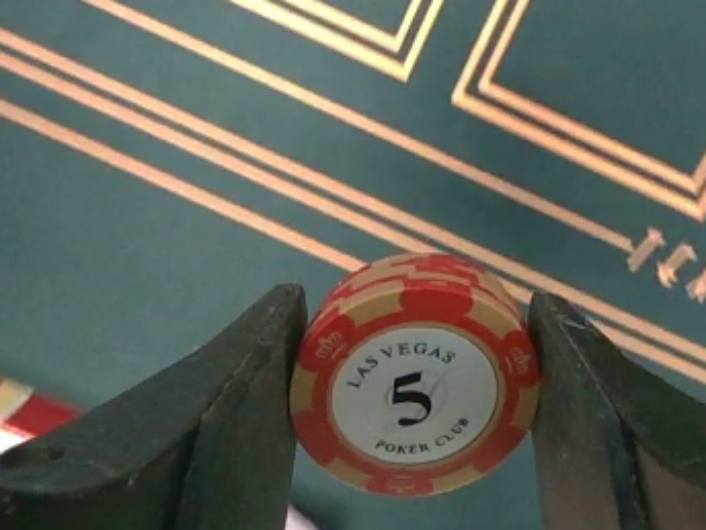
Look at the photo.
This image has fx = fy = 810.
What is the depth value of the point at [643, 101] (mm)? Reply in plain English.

That's 211 millimeters.

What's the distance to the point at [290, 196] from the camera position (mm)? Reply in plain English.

It's about 233 millimeters away.

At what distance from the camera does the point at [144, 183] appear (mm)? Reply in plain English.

Its depth is about 237 millimeters.

